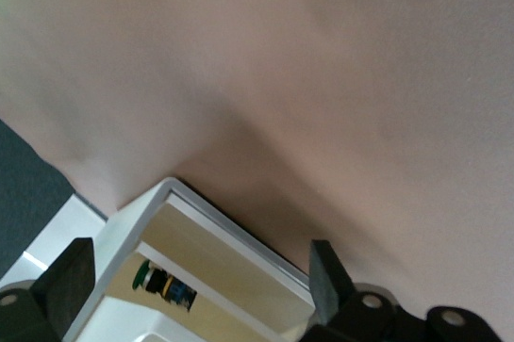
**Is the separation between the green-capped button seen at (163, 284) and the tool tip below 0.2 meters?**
No.

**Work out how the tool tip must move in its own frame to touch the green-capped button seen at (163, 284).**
0.064 meters left, 0.160 meters down, 0.264 meters forward.

